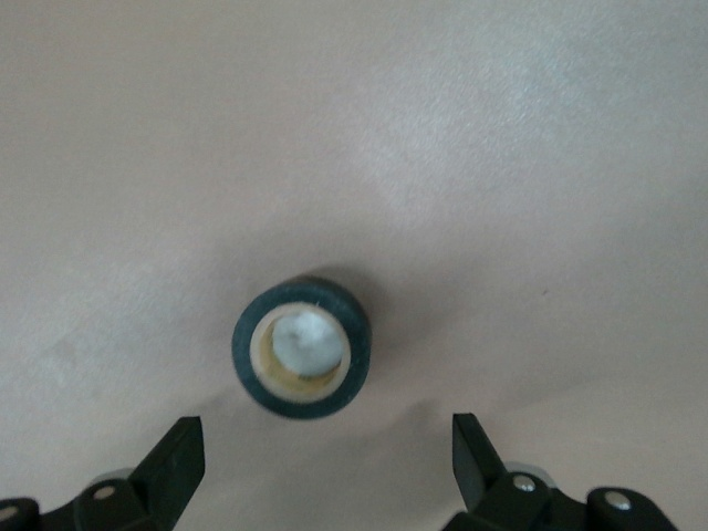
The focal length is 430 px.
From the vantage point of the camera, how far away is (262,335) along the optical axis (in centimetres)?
16.3

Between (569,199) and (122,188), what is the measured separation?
0.577ft

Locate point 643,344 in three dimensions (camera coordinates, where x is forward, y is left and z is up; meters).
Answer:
(0.165, -0.111, -0.030)

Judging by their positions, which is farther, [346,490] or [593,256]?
[346,490]

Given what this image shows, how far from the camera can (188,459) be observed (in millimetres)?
137

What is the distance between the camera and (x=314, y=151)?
165 millimetres

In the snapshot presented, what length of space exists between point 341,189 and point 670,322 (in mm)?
137

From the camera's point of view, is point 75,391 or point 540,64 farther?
point 75,391

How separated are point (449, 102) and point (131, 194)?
0.13m

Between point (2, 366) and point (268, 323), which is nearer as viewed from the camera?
point (268, 323)

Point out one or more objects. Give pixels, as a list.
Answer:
- ring [301, 349]

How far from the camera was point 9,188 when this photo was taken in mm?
178

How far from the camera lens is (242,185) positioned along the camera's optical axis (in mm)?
169

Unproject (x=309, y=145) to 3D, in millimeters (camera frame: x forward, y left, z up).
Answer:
(165, 18, 47)

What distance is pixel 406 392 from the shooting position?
17.5cm

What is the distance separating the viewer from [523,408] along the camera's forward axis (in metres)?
0.17

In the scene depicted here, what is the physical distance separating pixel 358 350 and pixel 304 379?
2.9cm

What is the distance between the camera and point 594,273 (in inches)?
6.40
